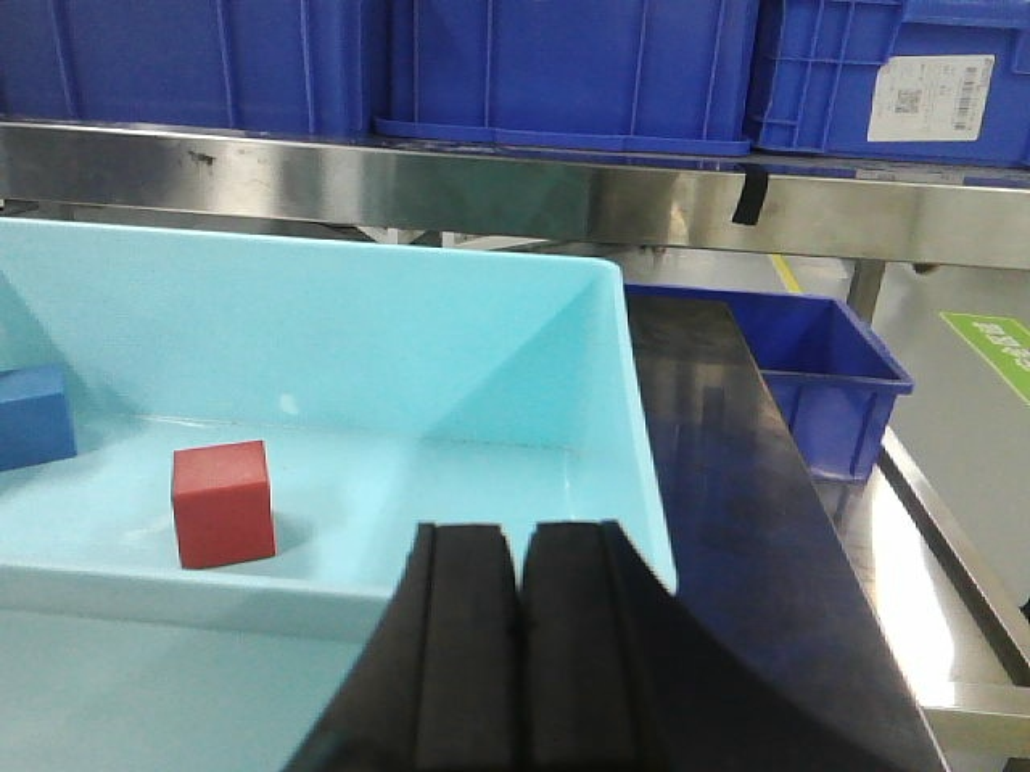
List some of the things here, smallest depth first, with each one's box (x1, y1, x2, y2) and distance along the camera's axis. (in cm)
red cube: [172, 441, 275, 568]; 29.0 cm
blue cube: [0, 365, 76, 471]; 36.0 cm
light blue plastic bin: [0, 220, 673, 772]; 39.7 cm
dark blue plastic crate: [0, 0, 388, 137]; 63.2 cm
dark blue plastic crate: [375, 0, 758, 154]; 71.9 cm
dark blue plastic crate: [747, 0, 1030, 166]; 72.1 cm
dark blue plastic crate: [628, 286, 914, 481]; 106.5 cm

